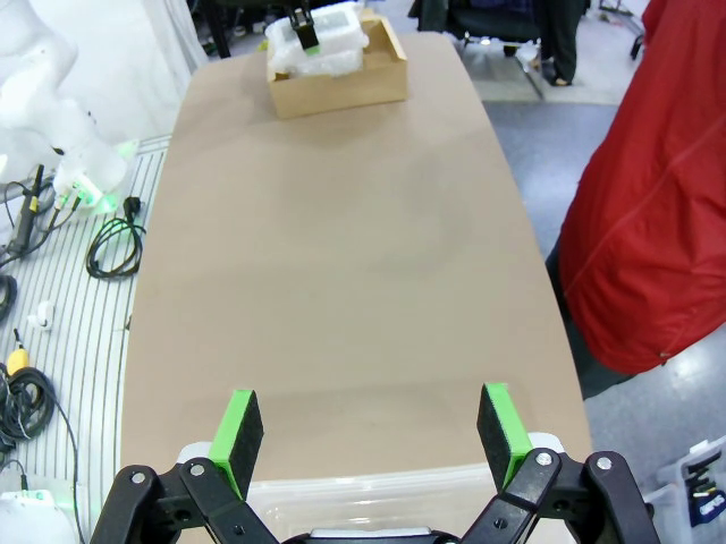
Give the depth of the spot at <565, 384> relative to the camera.
A) 1482 mm
B) 824 mm
C) 2664 mm
D) 458 mm

D)

Which is the closer of the two, the box at <340, 74> or the spot at <154, 96>?
A) the spot at <154, 96>
B) the box at <340, 74>

B)

In this picture, how far from the camera is the brown tabletop at <340, 261>?
A) 223 mm
B) 354 mm
C) 891 mm
D) 562 mm

D)

ok so the spot at <681, 175> and the spot at <431, 269>, which one is further away from the camera in this shot
A) the spot at <681, 175>
B) the spot at <431, 269>

B)

I want to know how far the spot at <319, 502> is from the camera.
A) 392 mm
B) 244 mm

A)

How far does the spot at <163, 202> lie from the point of view of this shot?
A) 936 mm
B) 441 mm
C) 643 mm

C)

i need the depth for the spot at <655, 144>
A) 198 mm
B) 393 mm

B)

